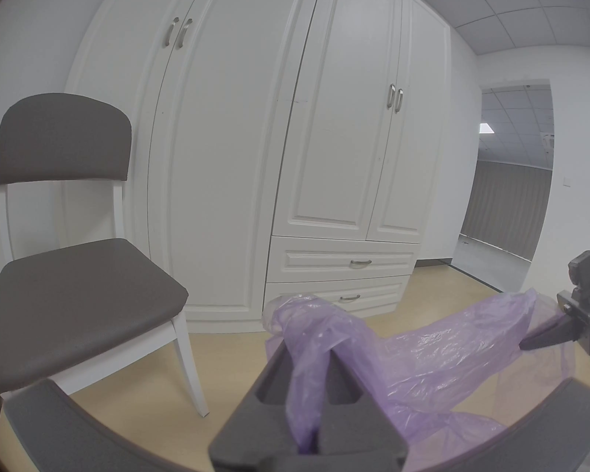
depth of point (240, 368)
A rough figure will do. Maybe 59 cm.
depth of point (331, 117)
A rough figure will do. Maybe 57 cm.
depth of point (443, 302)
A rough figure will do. Maybe 117 cm.
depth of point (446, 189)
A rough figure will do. Maybe 162 cm.
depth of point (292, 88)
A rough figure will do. Maybe 50 cm.
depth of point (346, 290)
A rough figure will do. Maybe 83 cm.
